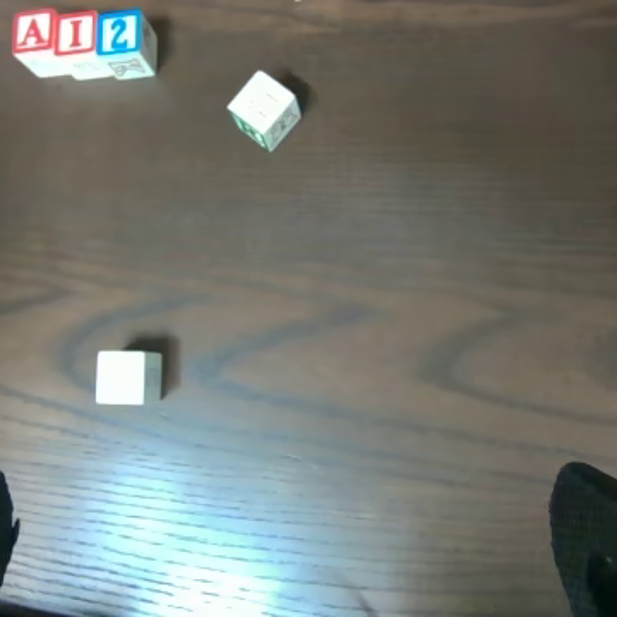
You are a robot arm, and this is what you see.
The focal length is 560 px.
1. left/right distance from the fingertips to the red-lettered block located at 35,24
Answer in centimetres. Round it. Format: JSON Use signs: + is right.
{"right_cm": -16}
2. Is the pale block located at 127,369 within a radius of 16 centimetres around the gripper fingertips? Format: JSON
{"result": false}
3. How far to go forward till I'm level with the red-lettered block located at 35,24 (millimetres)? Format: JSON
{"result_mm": 331}
